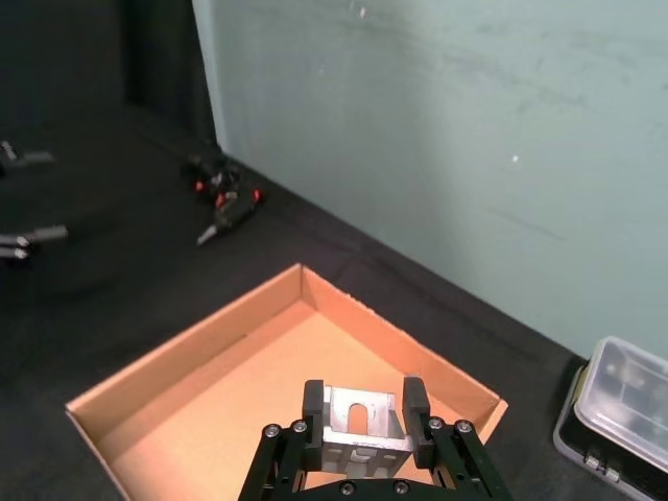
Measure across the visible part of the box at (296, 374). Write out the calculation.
Real size ≈ 23.4 cm
Opposite edges: (77, 426), (420, 346)
Size in pixels = √((420 - 77)² + (426 - 346)²) = 352 px
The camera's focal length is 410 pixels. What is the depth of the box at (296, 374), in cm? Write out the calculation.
Depth = focal length · real size / size in pixels = 410 · 23.4 / 352 = 27.3 cm
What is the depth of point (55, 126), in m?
0.634
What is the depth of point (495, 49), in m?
0.551
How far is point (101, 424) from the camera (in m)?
0.266
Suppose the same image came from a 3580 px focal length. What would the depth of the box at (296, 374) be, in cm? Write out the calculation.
Depth = focal length · real size / size in pixels = 3580 · 23.4 / 352 = 238.0 cm
